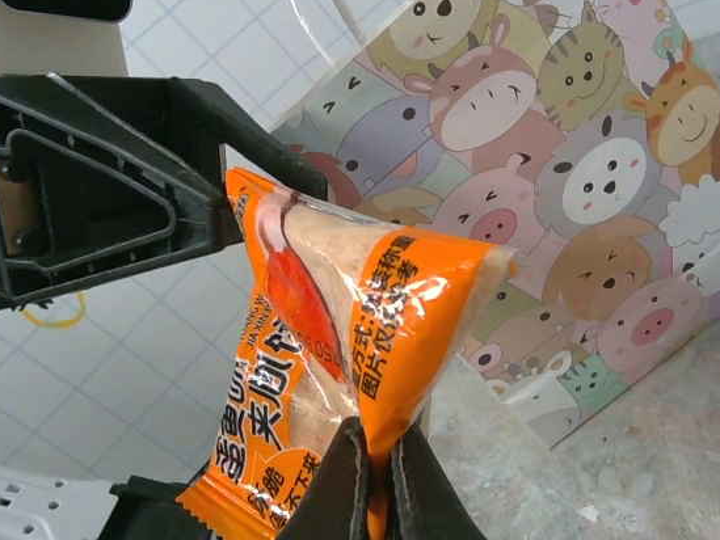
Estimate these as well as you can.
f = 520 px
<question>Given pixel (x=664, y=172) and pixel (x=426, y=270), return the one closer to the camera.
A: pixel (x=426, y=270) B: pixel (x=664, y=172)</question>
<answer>A</answer>
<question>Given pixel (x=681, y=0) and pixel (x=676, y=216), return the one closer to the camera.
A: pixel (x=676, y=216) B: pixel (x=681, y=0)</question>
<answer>A</answer>
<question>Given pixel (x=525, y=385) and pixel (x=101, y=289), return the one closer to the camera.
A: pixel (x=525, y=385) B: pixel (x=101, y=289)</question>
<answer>A</answer>
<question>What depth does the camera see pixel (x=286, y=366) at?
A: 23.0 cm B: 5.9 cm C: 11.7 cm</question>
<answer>C</answer>
